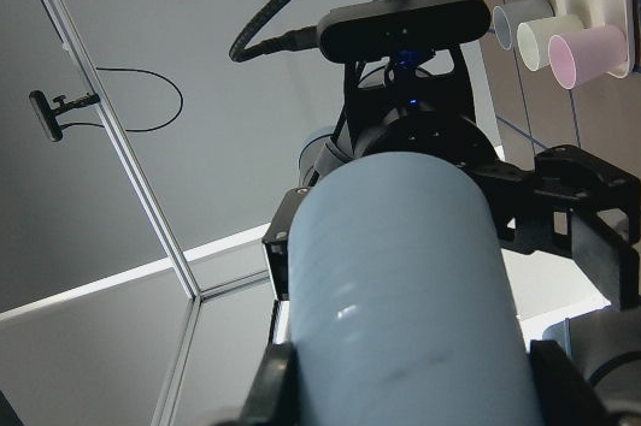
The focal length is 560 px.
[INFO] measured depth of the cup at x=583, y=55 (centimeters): 73.7
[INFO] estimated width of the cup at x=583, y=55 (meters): 0.065
